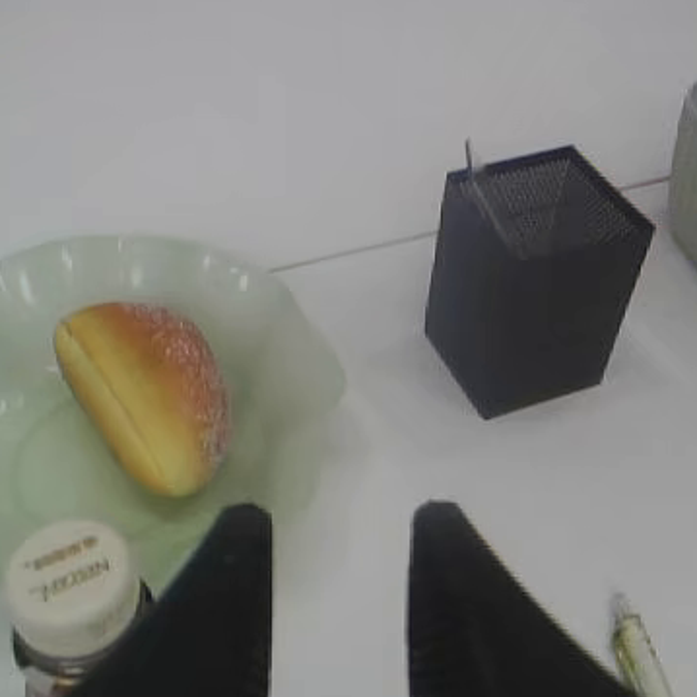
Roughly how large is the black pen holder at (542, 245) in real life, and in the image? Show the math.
True size ≈ 13.0 cm
Opposite edges: (518, 407), (558, 150)
Size in the image = √((558 - 518)² + (407 - 150)²) = 260 px
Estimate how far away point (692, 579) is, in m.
0.43
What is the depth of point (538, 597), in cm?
41.9
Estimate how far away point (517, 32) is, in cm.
77.8
